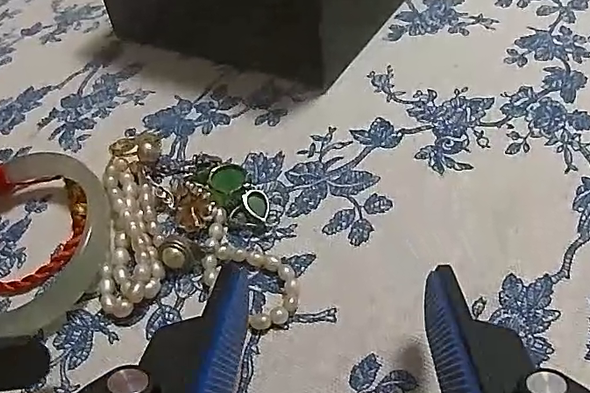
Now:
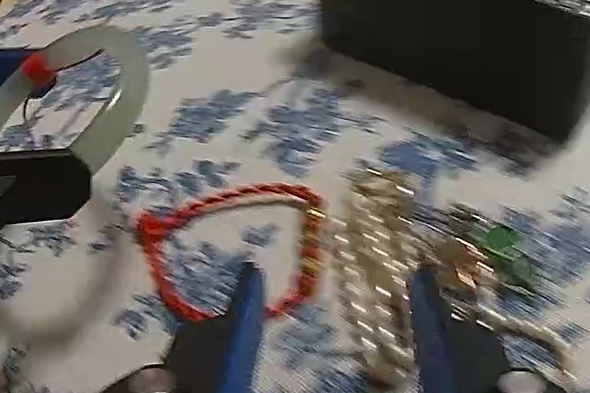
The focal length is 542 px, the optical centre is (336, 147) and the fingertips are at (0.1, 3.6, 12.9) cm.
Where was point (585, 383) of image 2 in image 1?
[314, 310]
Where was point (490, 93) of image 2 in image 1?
[249, 52]
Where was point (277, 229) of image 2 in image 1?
[52, 198]
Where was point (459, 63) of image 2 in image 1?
[217, 29]
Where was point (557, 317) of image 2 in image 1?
[286, 247]
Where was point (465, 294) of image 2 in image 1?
[197, 232]
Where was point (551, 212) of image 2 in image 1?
[297, 151]
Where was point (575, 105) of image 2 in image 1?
[323, 48]
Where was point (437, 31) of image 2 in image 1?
[192, 3]
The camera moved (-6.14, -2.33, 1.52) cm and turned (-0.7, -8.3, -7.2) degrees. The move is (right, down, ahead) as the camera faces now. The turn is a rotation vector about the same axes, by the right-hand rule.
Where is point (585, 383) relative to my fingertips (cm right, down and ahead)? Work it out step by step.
Same point in image 1: (314, 310)
Lens distortion: too large to triangulate
Depth by eye ≈ 13.0 cm
Right of the camera ≈ 7.0 cm
Down from the camera ≈ 6.6 cm
Offset = (right, down, depth) − fingertips = (7.0, 6.6, 13.0) − (0.1, 3.6, 12.9) = (6.9, 3.0, 0.1) cm
Between the fingers? no
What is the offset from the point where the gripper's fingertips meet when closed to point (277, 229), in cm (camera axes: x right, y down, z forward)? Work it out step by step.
Same point in image 1: (52, 198)
Lens distortion: too large to triangulate
Depth by eye ≈ 18.2 cm
Right of the camera = (x − centre x) × depth ÷ focal length = (277 − 336) × 18.2 ÷ 542 = -2.0 cm
Down from the camera = (y − centre y) × depth ÷ focal length = (229 − 147) × 18.2 ÷ 542 = 2.8 cm
Offset = (right, down, depth) − fingertips = (-2.0, 2.8, 18.2) − (0.1, 3.6, 12.9) = (-2.1, -0.8, 5.3) cm
Between the fingers? no
